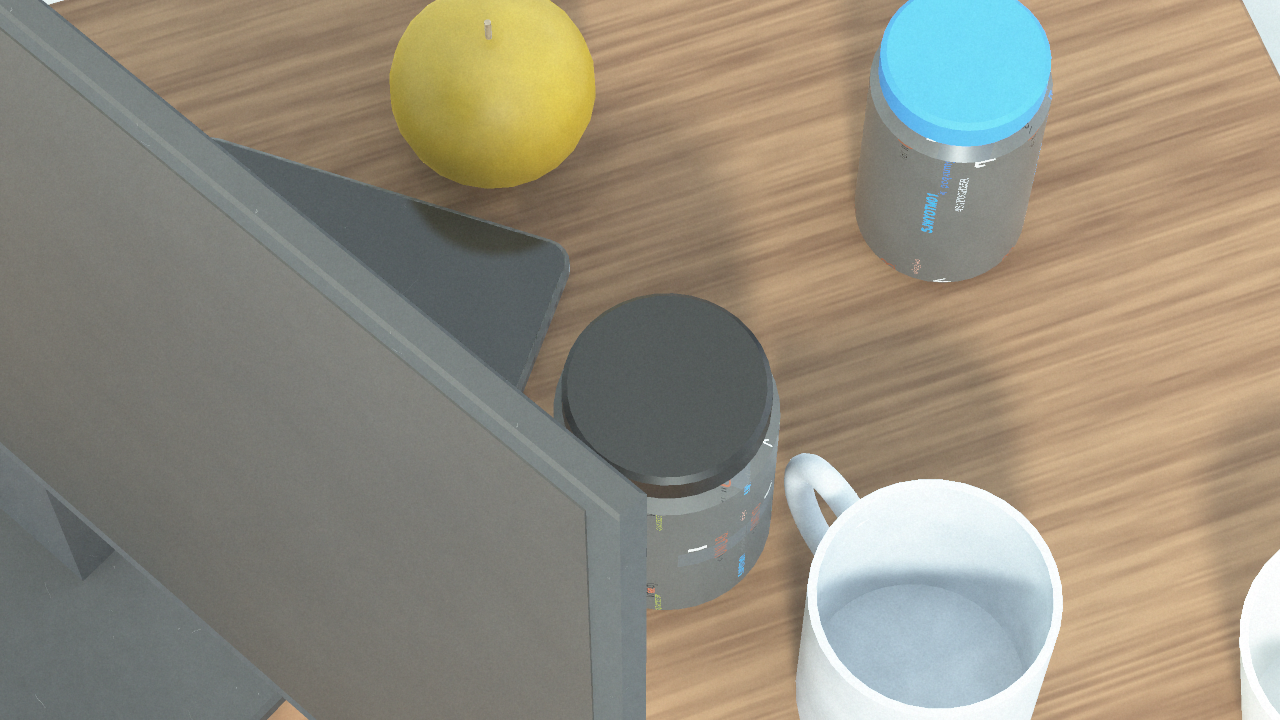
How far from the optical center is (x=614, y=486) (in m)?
0.645

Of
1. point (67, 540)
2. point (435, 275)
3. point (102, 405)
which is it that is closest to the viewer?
point (102, 405)

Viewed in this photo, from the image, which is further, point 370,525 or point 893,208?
point 893,208

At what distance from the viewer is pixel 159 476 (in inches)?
35.71

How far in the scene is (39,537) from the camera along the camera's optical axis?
1.171m

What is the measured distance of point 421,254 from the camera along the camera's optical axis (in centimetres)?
123.0

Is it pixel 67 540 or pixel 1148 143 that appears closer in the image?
pixel 67 540

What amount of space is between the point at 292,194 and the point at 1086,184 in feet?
0.986

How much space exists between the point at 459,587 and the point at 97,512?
10.75 inches

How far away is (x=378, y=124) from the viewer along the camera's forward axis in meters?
1.263

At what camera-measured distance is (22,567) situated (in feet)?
3.852

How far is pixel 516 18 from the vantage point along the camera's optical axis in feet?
3.947

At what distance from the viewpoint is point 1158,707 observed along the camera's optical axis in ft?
3.813

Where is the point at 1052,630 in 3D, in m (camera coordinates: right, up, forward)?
(0.135, -0.088, 1.077)

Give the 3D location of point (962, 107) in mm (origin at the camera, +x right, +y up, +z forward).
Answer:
(111, 87, 1131)

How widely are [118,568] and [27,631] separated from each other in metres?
0.039

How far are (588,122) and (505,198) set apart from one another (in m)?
0.047
